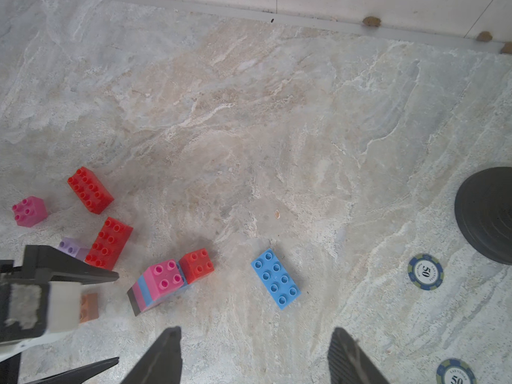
If I exchange the positions of the blue brick at (x=282, y=288) and the poker chip at (x=424, y=267), which way does the poker chip at (x=424, y=267) travel in this photo, left or right? Answer: left
If the poker chip at (x=424, y=267) were pushed to the left in the image, would it end up nearer the photo's centre? Answer: yes
When a scanner sweeps this picture from top to bottom, does it reach the small red square lego brick at (x=85, y=184) earlier than the poker chip at (x=424, y=267)? Answer: yes
If the small red square lego brick at (x=85, y=184) swapped spots with whatever lies at the centre of the frame, would the centre item head right or left? Answer: left
Sliding the blue brick at (x=282, y=288) straight sideways in the image until it meets the small red square lego brick at (x=85, y=184), which direction would it travel: right or left? Answer: left
